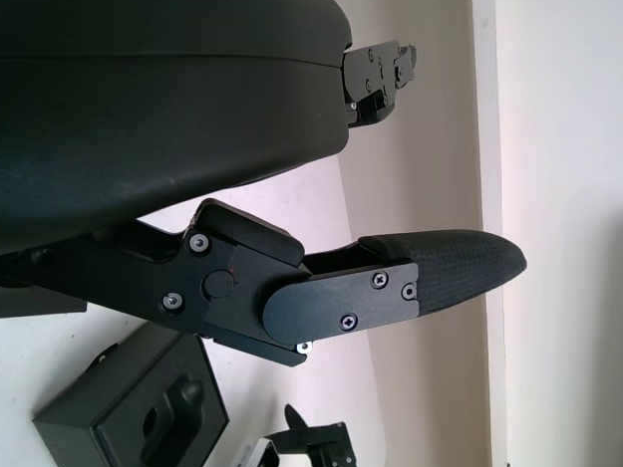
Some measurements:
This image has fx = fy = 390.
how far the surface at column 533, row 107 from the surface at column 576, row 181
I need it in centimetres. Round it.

Looks like 9 centimetres.

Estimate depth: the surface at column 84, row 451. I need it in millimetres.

About 167 millimetres from the camera.

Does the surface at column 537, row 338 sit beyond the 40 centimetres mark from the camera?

Yes

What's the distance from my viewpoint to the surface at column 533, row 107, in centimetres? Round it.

The depth is 40 centimetres.

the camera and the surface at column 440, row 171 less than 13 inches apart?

No

